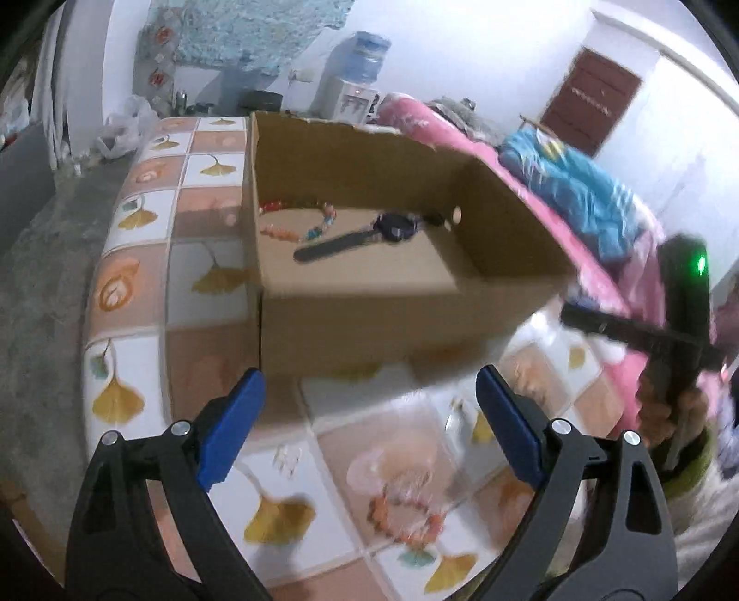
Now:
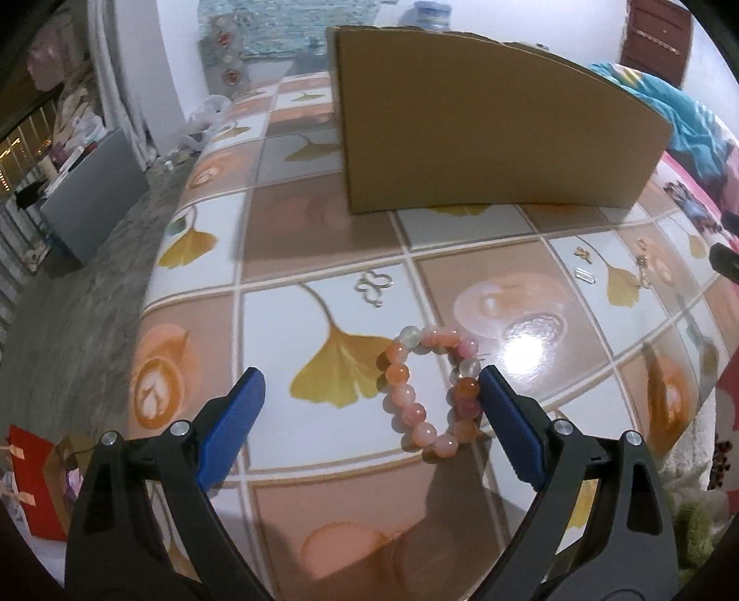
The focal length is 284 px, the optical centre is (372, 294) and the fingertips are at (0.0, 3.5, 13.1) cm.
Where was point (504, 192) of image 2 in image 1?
[396, 356]
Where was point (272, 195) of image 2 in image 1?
[185, 349]
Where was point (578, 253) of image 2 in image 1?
[453, 404]
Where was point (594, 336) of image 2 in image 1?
[453, 478]
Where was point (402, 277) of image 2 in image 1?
[307, 452]
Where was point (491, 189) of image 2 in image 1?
[384, 358]
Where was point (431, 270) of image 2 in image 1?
[330, 444]
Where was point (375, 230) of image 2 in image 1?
[283, 406]
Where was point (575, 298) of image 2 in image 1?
[442, 451]
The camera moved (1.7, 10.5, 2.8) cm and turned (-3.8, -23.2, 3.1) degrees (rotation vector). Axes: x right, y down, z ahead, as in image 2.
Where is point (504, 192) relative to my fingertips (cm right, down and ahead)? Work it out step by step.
Match in image 1: (396, 356)
Lens distortion: too large to triangulate
Depth: about 17.4 cm
Right of the camera: about 9.2 cm
Down from the camera: about -7.1 cm
From the fingertips = (right, down, depth) - fingertips = (9.2, -7.1, 17.4) - (0.0, 3.5, 13.1) = (9.2, -10.6, 4.3) cm
Between the fingers? no
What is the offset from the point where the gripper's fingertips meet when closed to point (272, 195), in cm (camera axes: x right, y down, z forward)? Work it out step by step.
Match in image 1: (185, 349)
Lens distortion: too large to triangulate
Depth: about 19.1 cm
Right of the camera: about -7.4 cm
Down from the camera: about -7.3 cm
From the fingertips = (right, down, depth) - fingertips = (-7.4, -7.3, 19.1) - (0.0, 3.5, 13.1) = (-7.4, -10.8, 6.0) cm
Between the fingers? no
